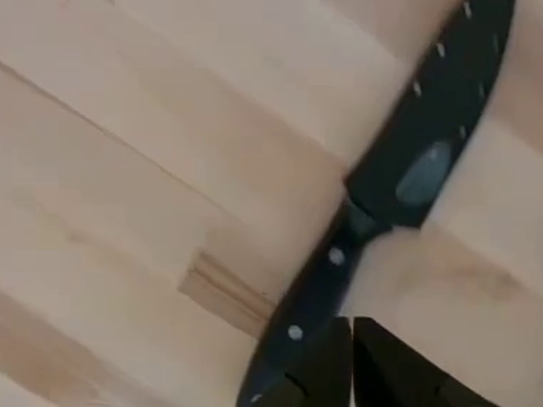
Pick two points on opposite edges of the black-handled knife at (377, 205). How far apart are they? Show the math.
True size ≈ 3.0 cm
Opposite edges: (345, 185), (410, 226)
Apparent size = sqrt((410 - 345)^2 + (226 - 185)^2) = 77 px
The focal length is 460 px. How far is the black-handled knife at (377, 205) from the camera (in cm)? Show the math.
Depth = focal length * true size / apparent size = 460 * 3.0 / 77 = 17.9 cm
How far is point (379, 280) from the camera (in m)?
0.20
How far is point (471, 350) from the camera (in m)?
0.20
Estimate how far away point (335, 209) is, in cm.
19.3
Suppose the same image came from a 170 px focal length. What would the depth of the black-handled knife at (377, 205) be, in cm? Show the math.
Depth = focal length * true size / apparent size = 170 * 3.0 / 77 = 6.6 cm
